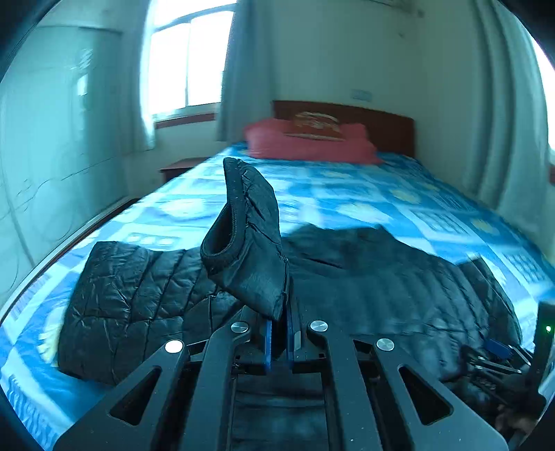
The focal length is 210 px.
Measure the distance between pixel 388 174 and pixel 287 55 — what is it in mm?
1213

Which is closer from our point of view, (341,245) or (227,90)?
(341,245)

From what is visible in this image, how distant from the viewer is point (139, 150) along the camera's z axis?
1.561 m

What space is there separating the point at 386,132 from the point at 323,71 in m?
0.677

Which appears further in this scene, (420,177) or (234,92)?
(234,92)

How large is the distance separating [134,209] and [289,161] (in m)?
0.777

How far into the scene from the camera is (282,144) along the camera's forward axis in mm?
1159

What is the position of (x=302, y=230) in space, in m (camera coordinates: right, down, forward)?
(0.042, -0.003, 0.393)

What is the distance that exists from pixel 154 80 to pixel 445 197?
2398 mm

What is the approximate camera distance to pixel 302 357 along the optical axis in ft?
0.208

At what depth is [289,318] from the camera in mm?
83

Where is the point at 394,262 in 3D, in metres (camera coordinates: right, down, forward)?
(0.197, 0.052, 0.326)

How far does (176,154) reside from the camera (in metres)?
1.683

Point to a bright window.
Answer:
(191, 62)

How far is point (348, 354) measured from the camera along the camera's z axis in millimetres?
59

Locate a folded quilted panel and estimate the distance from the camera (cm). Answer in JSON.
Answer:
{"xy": [114, 305], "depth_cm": 20.5}

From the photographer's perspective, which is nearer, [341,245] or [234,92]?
[341,245]

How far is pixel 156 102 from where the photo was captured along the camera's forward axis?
154.4 cm

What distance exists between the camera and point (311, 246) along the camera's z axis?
1.167 ft
